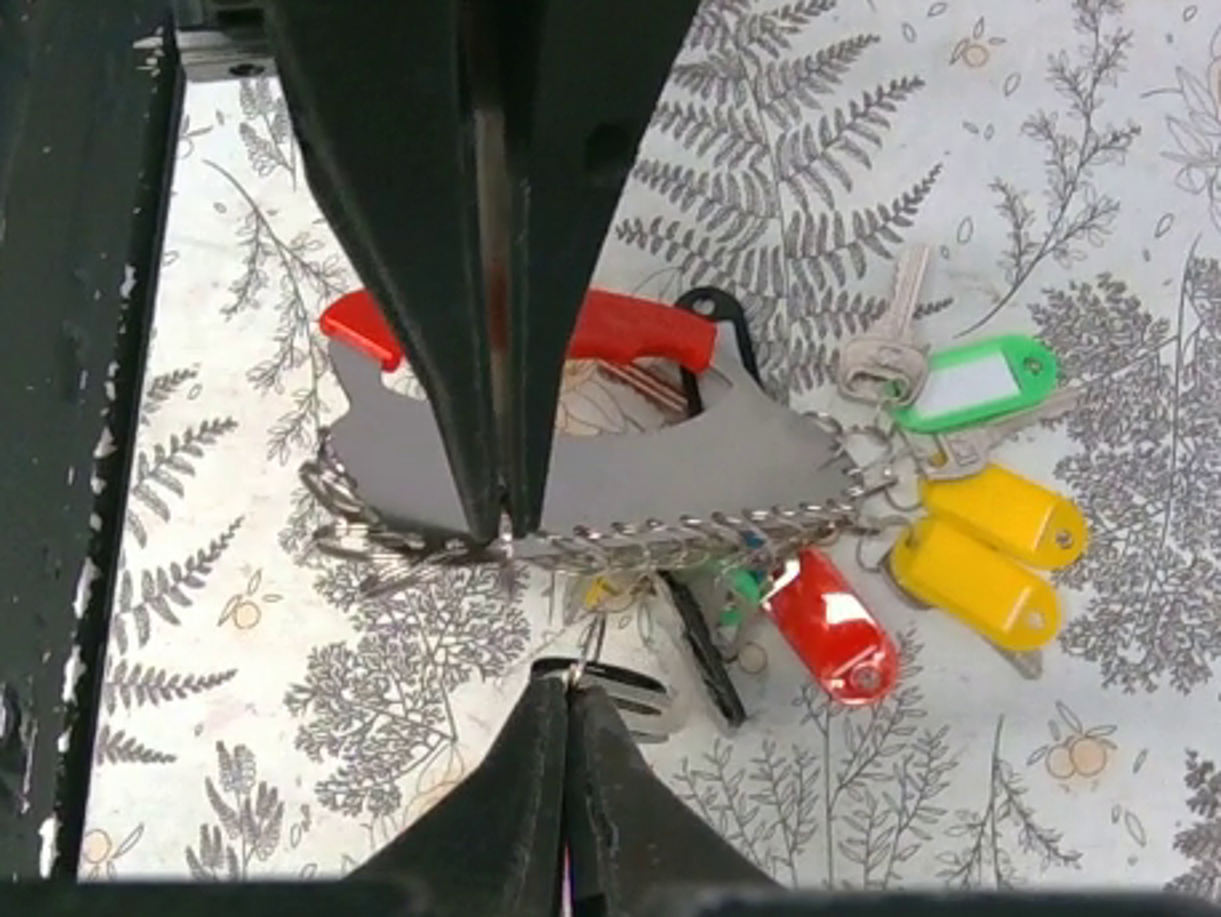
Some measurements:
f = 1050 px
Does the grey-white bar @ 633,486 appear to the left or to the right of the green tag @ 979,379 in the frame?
Left

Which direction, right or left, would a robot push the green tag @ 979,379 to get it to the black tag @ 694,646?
Left

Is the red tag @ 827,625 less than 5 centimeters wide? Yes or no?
Yes

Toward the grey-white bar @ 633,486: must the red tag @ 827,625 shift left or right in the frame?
Left

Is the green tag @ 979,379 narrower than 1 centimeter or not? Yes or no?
No

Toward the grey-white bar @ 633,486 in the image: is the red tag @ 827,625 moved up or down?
Up

